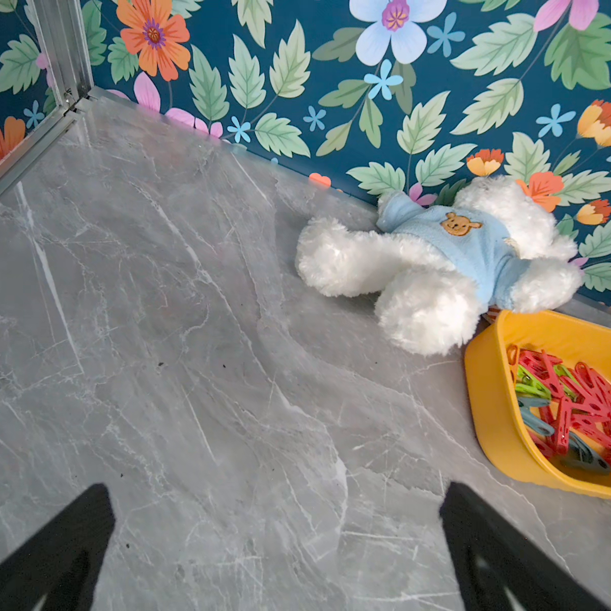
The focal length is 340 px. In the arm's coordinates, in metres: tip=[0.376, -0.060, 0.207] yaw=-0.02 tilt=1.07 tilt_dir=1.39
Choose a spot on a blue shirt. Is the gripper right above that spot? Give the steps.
Blue shirt: pixel (464, 232)
Spot straight below the gripper: (210, 528)
Offset right in the picture ≈ 0.208 m
Offset up in the picture ≈ 0.231 m
Picture right, in the arm's axes = (cos(yaw), sin(yaw)) = (cos(-0.02), sin(-0.02)) = (1.000, -0.020)
Picture up, in the arm's axes = (-sin(yaw), cos(yaw)) = (0.020, 1.000)
Move = offset right · picture right + offset up · picture up = 0.208 · (1.000, -0.020) + 0.231 · (0.020, 1.000) = (0.213, 0.227) m
Target = tip + move = (0.376, -0.060) + (0.213, 0.227) = (0.589, 0.167) m
Distance to move = √(0.213² + 0.227²) = 0.311 m
Lined up (within 0.02 m)? 0.311 ≥ 0.02, so no
